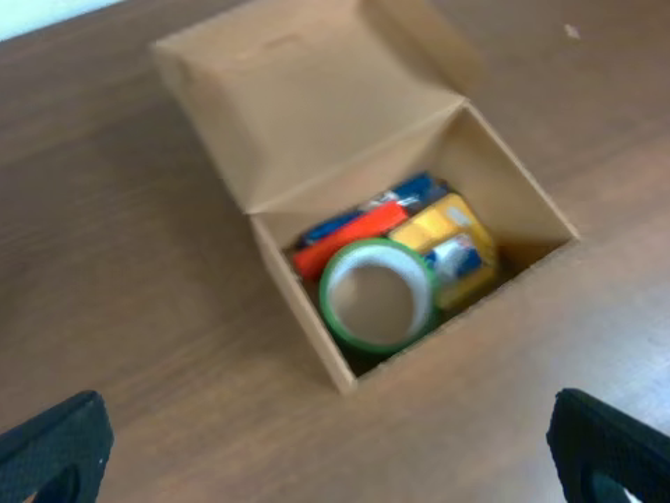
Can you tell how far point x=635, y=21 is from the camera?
It's 52.3 cm away.
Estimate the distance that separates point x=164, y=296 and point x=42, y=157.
It's about 19.1 cm.
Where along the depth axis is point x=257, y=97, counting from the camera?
35.1 cm or so.
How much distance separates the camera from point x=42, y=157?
It's 43.5 cm away.
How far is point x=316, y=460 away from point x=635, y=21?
Around 59.1 cm, point to point.
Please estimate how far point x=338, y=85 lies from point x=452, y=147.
Around 11.4 cm, point to point.
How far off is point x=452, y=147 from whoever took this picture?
Looks like 39.4 cm.
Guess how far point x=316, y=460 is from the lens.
Its depth is about 35.5 cm.
